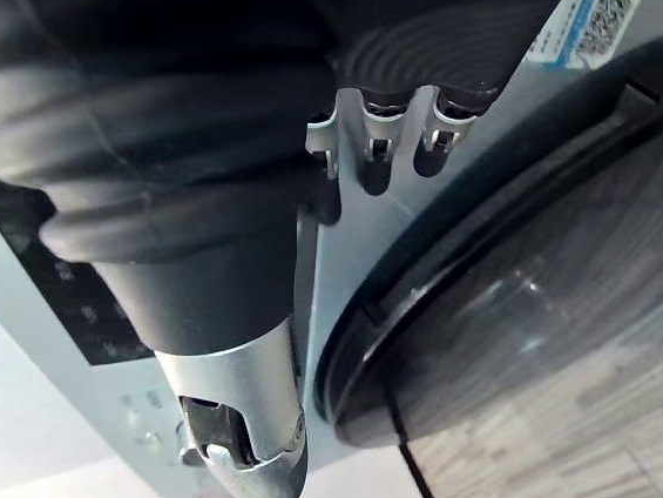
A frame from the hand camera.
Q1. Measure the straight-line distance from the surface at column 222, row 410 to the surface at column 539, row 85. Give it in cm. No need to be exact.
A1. 21 centimeters

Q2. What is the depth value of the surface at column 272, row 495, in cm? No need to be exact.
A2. 11 centimeters

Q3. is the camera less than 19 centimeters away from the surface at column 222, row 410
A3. yes

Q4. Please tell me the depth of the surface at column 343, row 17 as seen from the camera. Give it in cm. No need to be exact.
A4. 7 centimeters

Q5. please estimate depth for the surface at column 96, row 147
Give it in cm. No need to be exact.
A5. 5 centimeters

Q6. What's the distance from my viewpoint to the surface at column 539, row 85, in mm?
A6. 191 millimeters

